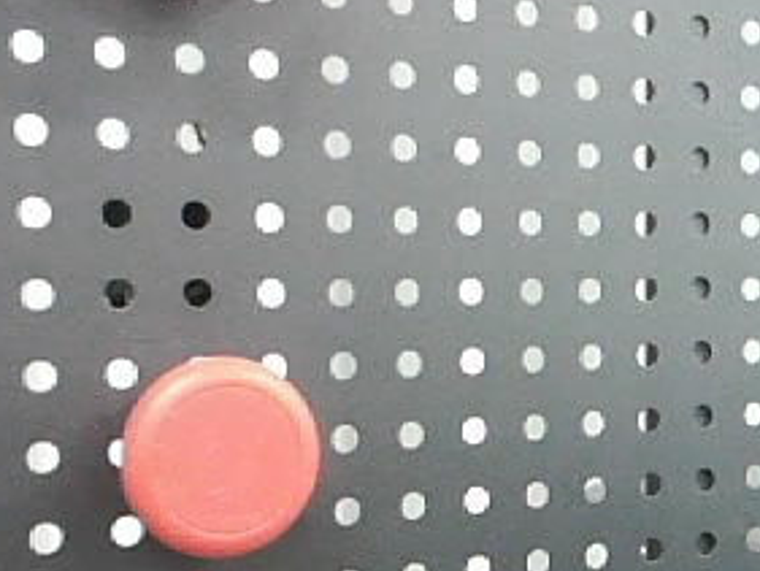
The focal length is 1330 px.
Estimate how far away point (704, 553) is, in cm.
34.2
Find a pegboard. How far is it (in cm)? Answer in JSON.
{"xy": [572, 166], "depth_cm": 31.6}
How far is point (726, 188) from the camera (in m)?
0.336
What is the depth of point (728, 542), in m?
0.343
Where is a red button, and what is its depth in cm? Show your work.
Position in the image: (223, 442)
Edges: (221, 358), (221, 556)
Size in the image = 556 − 358 = 198 px
Actual size ≈ 4.0 cm
Distance = focal length × actual size ÷ size in the image = 1330 × 4.0 ÷ 198 = 26.9 cm
